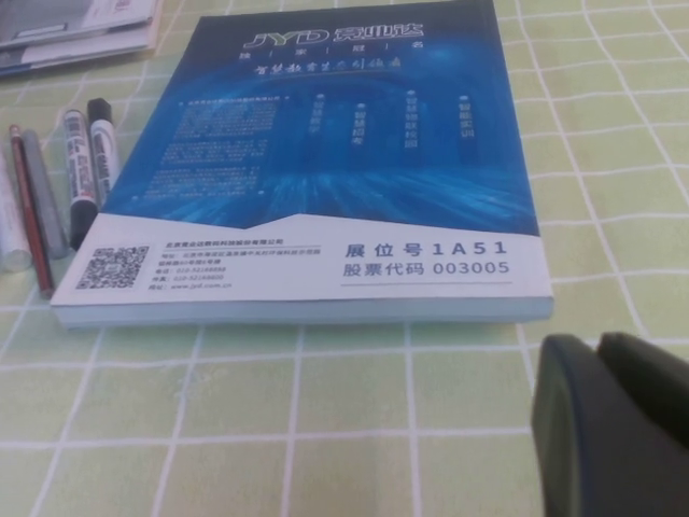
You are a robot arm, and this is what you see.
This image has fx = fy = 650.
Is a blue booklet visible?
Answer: yep
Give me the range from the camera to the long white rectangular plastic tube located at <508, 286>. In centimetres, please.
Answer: I can't find the long white rectangular plastic tube in this picture.
